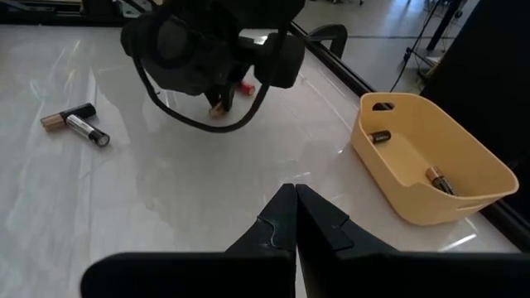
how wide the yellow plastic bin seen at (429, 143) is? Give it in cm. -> around 15.4cm
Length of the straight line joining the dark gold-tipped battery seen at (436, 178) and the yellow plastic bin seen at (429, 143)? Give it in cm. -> around 4.6cm
